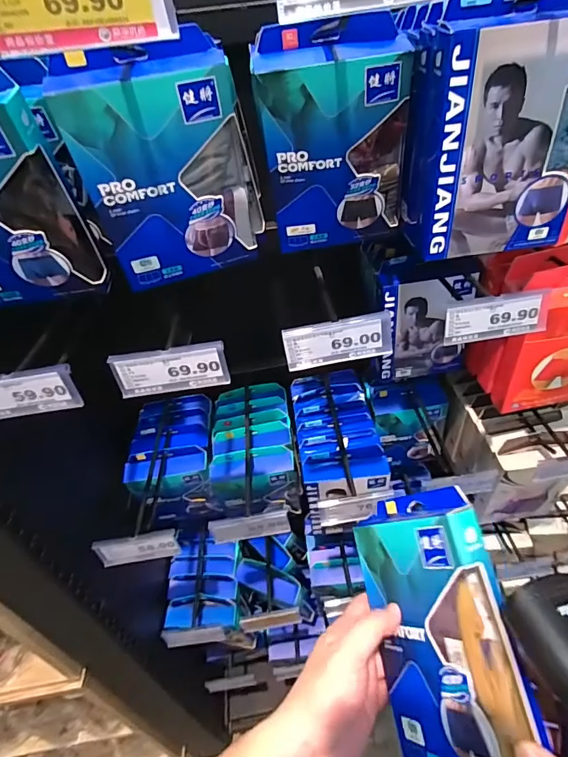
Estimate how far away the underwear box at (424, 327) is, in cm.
62.9
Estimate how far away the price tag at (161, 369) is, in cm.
39.8
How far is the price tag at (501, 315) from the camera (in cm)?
41.6
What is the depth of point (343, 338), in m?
0.405
